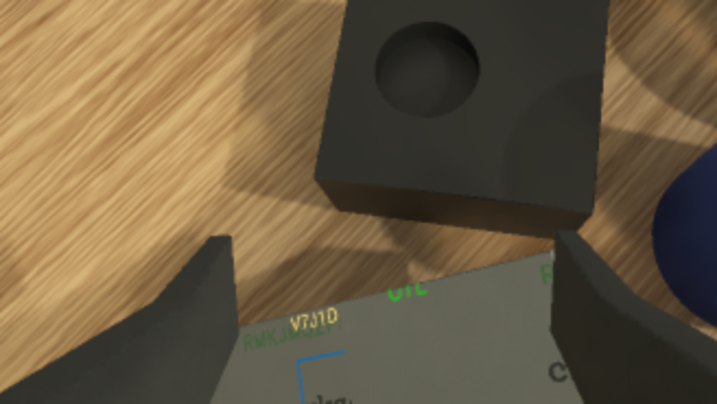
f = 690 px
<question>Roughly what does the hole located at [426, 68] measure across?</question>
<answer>3.5 centimetres.</answer>
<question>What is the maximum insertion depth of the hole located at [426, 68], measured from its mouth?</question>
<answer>1.2 centimetres.</answer>
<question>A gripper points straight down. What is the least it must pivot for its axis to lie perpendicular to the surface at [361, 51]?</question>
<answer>0°.</answer>
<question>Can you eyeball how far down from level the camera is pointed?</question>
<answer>74°.</answer>
